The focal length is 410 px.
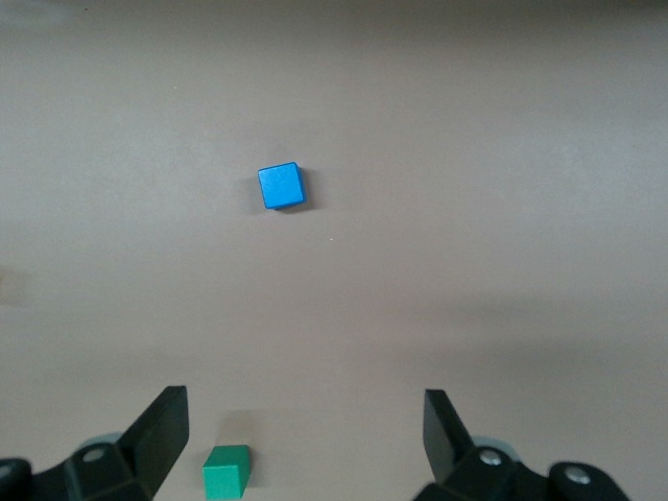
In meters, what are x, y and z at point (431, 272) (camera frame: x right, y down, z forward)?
(0.131, 0.029, 0.560)

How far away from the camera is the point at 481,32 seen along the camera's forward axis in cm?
52.9

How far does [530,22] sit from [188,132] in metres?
0.479

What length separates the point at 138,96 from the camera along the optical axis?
1.780 feet

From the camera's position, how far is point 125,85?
0.541m

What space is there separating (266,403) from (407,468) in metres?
0.228

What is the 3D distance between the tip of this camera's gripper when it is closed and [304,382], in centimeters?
43.4

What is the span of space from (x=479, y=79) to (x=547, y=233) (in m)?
0.227

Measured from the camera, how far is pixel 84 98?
0.544 meters

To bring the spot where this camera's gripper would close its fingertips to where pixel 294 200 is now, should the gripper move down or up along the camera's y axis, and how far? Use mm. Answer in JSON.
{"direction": "up", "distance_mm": 123}

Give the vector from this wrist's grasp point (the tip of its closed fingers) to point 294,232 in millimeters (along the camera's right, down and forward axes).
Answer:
(-47, -87, 393)

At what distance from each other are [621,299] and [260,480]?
0.581 m

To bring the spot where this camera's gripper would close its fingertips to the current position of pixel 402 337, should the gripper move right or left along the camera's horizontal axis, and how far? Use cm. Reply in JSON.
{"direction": "right", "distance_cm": 10.3}

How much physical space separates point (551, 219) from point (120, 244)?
598mm

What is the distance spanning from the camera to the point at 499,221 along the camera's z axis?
0.552 m

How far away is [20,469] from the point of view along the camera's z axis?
9.6 centimetres

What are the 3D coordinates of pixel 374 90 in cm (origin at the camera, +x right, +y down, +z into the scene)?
(5.0, -21.6, 53.8)

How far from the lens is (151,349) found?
0.576m

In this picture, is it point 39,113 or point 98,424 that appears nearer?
point 39,113

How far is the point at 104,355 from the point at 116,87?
376 mm

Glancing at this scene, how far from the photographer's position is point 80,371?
58.1 cm

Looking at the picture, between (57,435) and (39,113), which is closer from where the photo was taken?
(39,113)

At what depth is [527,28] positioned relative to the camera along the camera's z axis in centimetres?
52.8

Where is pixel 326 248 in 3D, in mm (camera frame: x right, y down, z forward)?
(-14, -4, 559)
